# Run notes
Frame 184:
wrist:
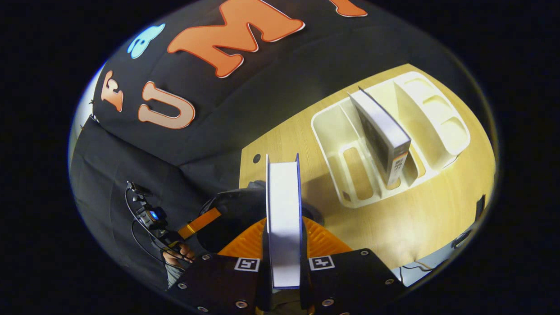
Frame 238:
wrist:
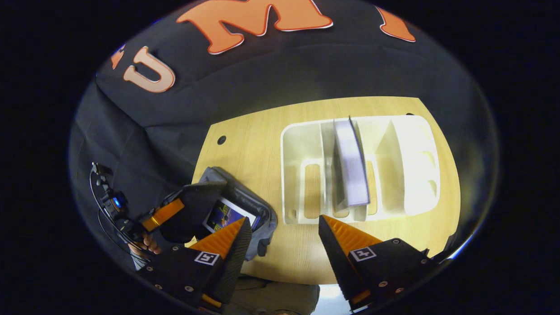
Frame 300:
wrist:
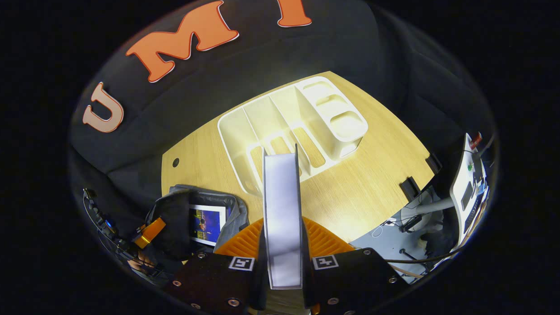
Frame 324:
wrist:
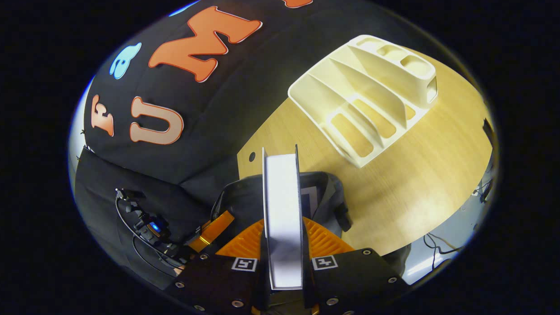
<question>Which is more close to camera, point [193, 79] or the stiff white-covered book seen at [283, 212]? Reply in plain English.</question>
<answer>The stiff white-covered book seen at [283, 212] is closer.</answer>
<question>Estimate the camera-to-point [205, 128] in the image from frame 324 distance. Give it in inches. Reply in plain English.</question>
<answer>Maybe 23.9 inches.</answer>
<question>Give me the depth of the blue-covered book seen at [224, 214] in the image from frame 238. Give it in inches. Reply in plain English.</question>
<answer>It's about 16.8 inches away.</answer>
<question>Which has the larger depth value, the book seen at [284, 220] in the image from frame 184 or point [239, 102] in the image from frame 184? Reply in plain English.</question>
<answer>I'd go with point [239, 102] in the image from frame 184.</answer>
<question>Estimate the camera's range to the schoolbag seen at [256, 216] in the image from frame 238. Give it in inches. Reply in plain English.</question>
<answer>The depth is 15.4 inches.</answer>
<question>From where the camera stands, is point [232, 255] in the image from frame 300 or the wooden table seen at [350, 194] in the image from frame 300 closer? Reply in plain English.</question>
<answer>I'd say point [232, 255] in the image from frame 300.</answer>
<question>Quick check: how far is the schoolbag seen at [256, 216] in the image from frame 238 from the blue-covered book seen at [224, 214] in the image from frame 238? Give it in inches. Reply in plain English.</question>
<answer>Roughly 4.8 inches in a straight line.</answer>
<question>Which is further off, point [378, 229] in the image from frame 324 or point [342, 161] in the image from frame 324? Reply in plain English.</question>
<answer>I'd go with point [342, 161] in the image from frame 324.</answer>
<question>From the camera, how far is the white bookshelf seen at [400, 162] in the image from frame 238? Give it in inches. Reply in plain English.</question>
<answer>8.3 inches, roughly.</answer>
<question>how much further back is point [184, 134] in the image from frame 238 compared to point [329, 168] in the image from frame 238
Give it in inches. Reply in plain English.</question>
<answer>Approximately 10.9 inches.</answer>
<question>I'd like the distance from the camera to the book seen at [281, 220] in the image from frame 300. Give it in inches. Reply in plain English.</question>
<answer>Depth: 4.6 inches.</answer>
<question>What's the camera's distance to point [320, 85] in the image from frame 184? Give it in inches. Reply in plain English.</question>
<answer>The camera is 20.1 inches from point [320, 85] in the image from frame 184.</answer>
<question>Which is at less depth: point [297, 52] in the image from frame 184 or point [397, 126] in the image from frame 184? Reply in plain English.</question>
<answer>Point [397, 126] in the image from frame 184, it seems.</answer>
